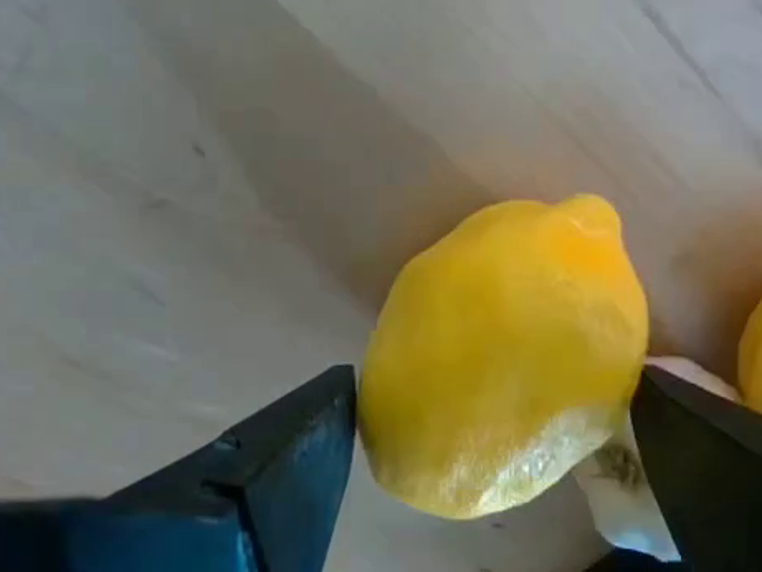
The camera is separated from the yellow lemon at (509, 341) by 89 millimetres.
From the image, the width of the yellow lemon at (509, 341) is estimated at 54 millimetres.
